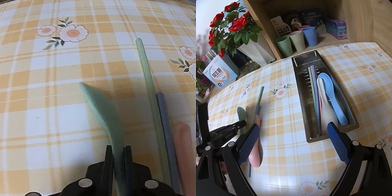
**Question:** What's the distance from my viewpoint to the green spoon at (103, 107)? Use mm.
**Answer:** It's roughly 149 millimetres from the lens.

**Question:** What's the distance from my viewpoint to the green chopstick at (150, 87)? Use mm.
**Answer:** It's roughly 171 millimetres from the lens.

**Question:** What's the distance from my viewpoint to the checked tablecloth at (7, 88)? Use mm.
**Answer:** It's roughly 162 millimetres from the lens.

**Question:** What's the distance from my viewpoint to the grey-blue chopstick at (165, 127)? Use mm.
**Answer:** It's roughly 148 millimetres from the lens.

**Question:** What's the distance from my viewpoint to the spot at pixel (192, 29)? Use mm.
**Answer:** It's roughly 248 millimetres from the lens.

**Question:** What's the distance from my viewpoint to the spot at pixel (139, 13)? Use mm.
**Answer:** It's roughly 254 millimetres from the lens.

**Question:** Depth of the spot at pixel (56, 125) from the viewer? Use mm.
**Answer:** It's roughly 144 millimetres from the lens.

